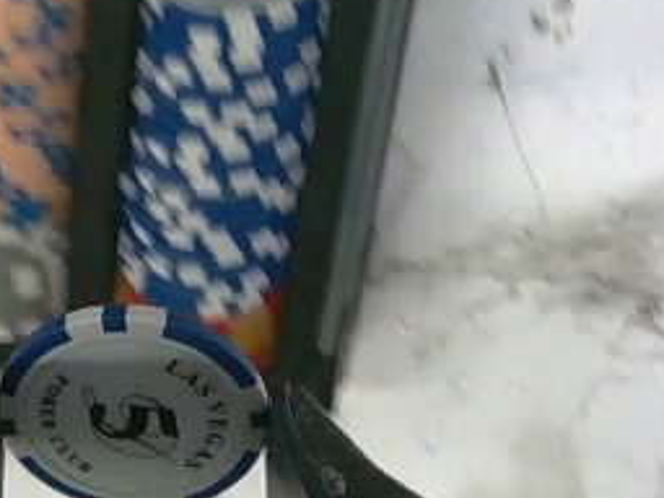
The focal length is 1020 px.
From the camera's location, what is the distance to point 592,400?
28.5 cm

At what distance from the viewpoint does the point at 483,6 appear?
0.859 ft

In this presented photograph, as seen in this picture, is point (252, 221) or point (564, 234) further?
point (564, 234)

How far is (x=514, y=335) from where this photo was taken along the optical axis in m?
0.283

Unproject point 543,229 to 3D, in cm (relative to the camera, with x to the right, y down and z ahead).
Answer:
(5.4, -0.5, 27.5)

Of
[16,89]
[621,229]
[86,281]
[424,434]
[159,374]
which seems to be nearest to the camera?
[159,374]

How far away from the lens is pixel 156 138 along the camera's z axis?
0.715ft

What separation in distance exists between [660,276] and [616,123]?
0.136 feet

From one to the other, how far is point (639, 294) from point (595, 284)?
0.011m

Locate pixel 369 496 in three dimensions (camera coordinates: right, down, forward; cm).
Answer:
(0.3, 2.4, 9.9)

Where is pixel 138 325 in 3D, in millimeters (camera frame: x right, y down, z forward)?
(-26, 10, 136)

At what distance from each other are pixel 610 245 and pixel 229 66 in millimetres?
118

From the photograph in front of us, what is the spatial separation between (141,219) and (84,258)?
0.021 meters

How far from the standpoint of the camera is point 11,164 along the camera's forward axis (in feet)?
0.716

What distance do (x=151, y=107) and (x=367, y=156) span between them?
0.048m

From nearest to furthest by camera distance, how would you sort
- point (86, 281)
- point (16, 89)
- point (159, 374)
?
point (159, 374) < point (16, 89) < point (86, 281)

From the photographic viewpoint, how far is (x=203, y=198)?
217 millimetres

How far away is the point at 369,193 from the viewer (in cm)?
22.9

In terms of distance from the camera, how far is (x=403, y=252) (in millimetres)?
281

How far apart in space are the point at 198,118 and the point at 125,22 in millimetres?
29

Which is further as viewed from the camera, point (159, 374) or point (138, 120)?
point (138, 120)

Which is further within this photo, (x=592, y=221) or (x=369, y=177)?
(x=592, y=221)

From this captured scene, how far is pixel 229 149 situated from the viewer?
0.213 m
